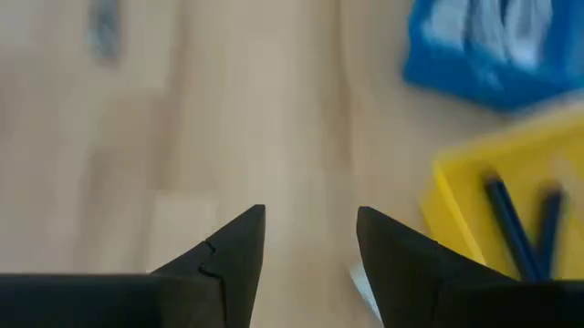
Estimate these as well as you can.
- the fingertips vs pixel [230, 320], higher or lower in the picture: higher
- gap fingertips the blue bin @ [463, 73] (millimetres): 153
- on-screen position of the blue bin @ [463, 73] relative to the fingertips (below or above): above
